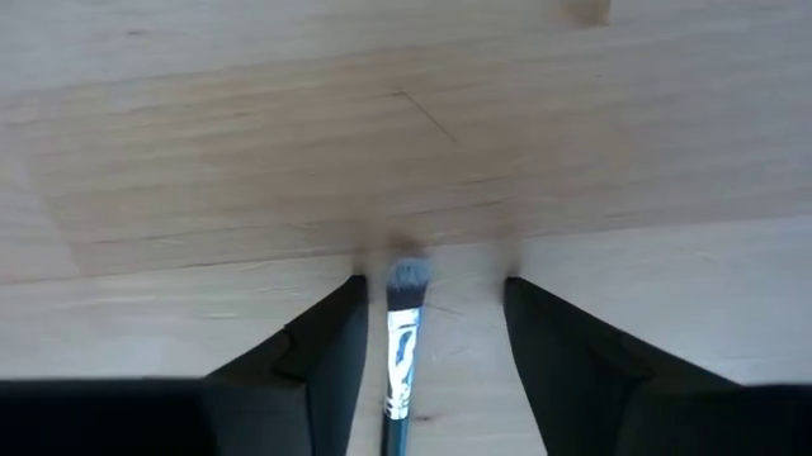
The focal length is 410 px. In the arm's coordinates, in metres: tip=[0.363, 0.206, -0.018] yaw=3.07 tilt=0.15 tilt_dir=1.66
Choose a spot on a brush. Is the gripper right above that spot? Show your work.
Brush: at (410, 276)
Where the gripper would land: (444, 295)
Gap right in the picture ≈ -0.009 m
Gap up in the picture ≈ 0.012 m
Picture right, in the arm's axes = (cos(yaw), sin(yaw)) = (cos(3.07), sin(3.07)) = (-0.997, 0.072)
Picture up, in the arm's axes = (-sin(yaw), cos(yaw)) = (-0.072, -0.997)
Move = gap right × picture right + gap up × picture up = -0.009 × (-0.997, 0.072) + 0.012 × (-0.072, -0.997) = (0.008, -0.013) m
Goal = tip + move = (0.363, 0.206) + (0.008, -0.013) = (0.371, 0.193) m
Distance to move = √(0.008² + (-0.013)²) = 0.015 m
Lined up (within 0.02 m)? 0.015 < 0.02, so yes
